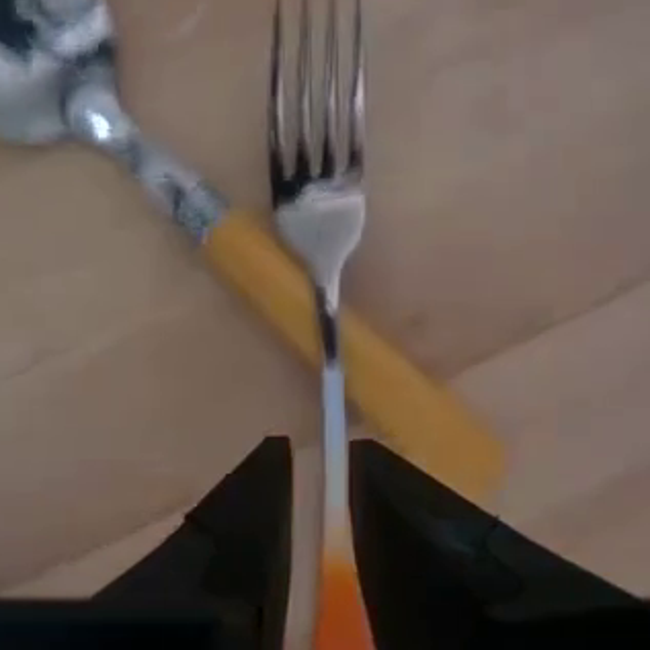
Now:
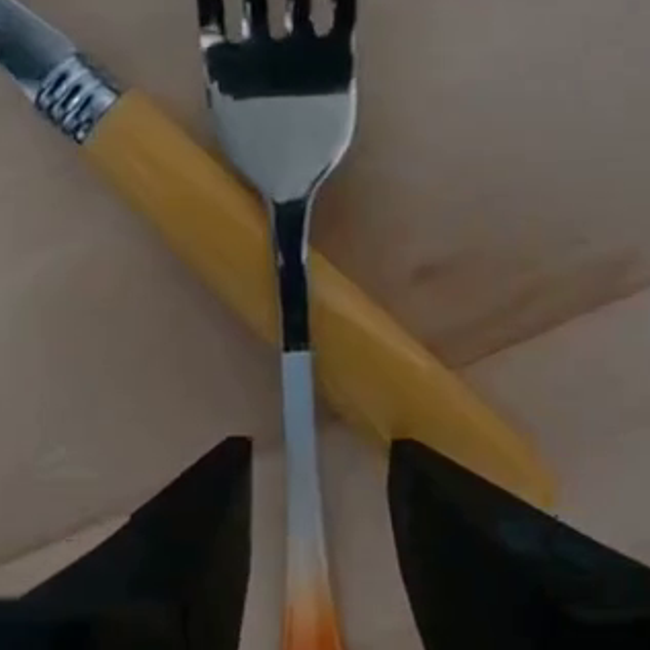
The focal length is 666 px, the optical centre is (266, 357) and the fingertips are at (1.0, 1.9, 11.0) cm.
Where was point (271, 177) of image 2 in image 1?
[312, 258]
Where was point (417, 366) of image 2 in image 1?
[412, 383]
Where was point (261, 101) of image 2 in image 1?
[305, 210]
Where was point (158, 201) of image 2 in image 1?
[252, 278]
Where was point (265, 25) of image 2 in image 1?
[306, 170]
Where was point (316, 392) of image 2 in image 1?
[346, 400]
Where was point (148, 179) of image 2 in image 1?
[246, 264]
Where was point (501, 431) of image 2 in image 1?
[472, 420]
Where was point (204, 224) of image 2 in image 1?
[279, 291]
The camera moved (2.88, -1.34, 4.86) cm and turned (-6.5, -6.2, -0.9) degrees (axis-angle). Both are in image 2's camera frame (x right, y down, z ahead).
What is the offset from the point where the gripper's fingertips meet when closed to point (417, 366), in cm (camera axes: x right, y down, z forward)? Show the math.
Match in image 1: (412, 383)
Lens distortion: small
With the camera's turn undone = (412, 383) rotated by (6.5, 6.2, 0.9) degrees = (490, 310)
Disparity in x = 490 - 417 = 73 px
Pixels from centre = 490 - 266 = 224 px
Depth = (focal length * move right - pixels from centre * move ahead) / disparity = (666 * 2.88 - 224 * 4.86) / 73 = (1918.08 - 1088.64) / 73 = 829.44 / 73 = 11.4 cm
Right of the camera = (x - centre x) * depth / focal length = (417 - 266) * 11.4 / 666 = 2.6 cm
Down from the camera = (y - centre y) * depth / focal length = (366 - 357) * 11.4 / 666 = 0.2 cm
From the fingertips = (right, down, depth) - fingertips = (2.6, 0.2, 11.4) - (1.0, 1.9, 11.0) = (1.6, -1.7, 0.4) cm
Between the fingers? maybe
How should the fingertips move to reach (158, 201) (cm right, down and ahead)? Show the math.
Match in image 1: (252, 278)
Lens distortion: small
With the camera's turn undone = (252, 278) rotated by (6.5, 6.2, 0.9) degrees = (327, 200)
Disparity in x = 327 - 158 = 169 px
Pixels from centre = 327 - 266 = 61 px
Depth = (focal length * move right - pixels from centre * move ahead) / disparity = (666 * 2.88 - 61 * 4.86) / 169 = (1918.08 - 296.46) / 169 = 1621.62 / 169 = 9.6 cm
Right of the camera = (x - centre x) * depth / focal length = (158 - 266) * 9.6 / 666 = -1.6 cm
Down from the camera = (y - centre y) * depth / focal length = (201 - 357) * 9.6 / 666 = -2.2 cm
From the fingertips = (right, down, depth) - fingertips = (-1.6, -2.2, 9.6) - (1.0, 1.9, 11.0) = (-2.6, -4.1, -1.4) cm
Between the fingers? no
